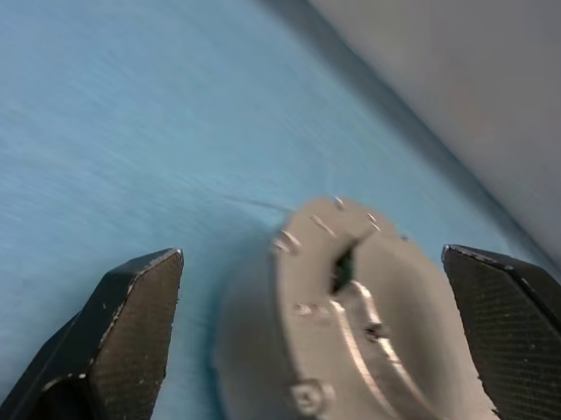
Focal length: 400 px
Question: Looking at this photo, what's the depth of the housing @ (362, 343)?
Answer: 92 mm.

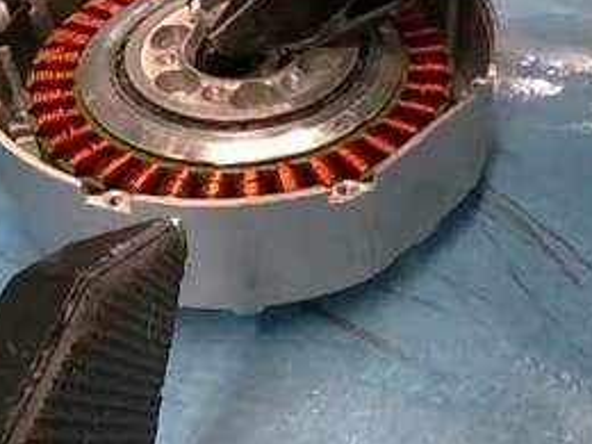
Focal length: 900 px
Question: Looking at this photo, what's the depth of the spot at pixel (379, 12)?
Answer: 146 mm.

